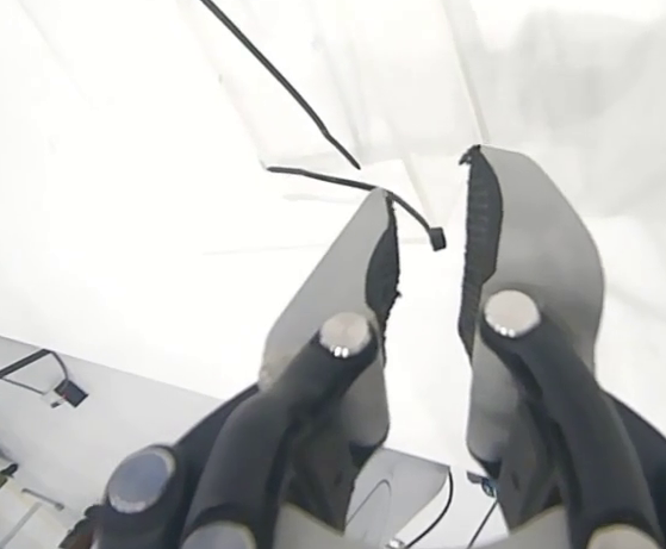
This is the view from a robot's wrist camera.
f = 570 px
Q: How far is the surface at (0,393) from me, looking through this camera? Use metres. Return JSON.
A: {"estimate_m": 3.541}
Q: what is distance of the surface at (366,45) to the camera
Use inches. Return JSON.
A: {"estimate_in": 5.7}
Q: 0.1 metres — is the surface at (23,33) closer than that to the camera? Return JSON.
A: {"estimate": false}
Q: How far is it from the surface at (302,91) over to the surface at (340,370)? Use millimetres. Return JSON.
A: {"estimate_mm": 114}
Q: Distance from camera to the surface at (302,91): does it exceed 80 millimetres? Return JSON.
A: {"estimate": true}
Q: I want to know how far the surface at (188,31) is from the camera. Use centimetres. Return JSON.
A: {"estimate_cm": 17.6}
